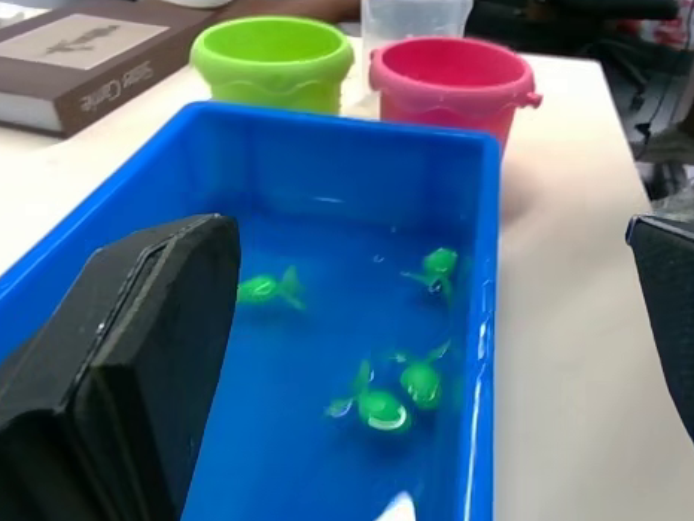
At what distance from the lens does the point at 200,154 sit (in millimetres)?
357

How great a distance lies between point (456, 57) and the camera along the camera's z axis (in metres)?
0.442

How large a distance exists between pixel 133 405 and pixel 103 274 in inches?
0.67

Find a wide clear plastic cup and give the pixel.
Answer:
(416, 9)

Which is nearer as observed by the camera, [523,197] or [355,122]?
[355,122]

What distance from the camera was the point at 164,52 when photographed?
608 millimetres

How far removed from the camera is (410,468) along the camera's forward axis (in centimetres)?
23.3

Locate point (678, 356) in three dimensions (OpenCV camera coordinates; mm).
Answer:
(48, 14, 81)

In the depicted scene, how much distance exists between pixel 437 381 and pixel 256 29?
12.89 inches

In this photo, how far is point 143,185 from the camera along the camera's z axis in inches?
12.14

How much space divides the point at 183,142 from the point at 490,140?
0.570 feet

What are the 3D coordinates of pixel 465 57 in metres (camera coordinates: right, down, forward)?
(0.090, -0.156, 0.440)

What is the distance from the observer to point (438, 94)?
354 mm

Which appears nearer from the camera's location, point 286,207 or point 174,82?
point 286,207

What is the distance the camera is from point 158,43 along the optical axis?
23.45 inches

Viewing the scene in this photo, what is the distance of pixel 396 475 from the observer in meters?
0.230

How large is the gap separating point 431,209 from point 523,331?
9.3 centimetres

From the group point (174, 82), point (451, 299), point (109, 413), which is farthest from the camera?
point (174, 82)
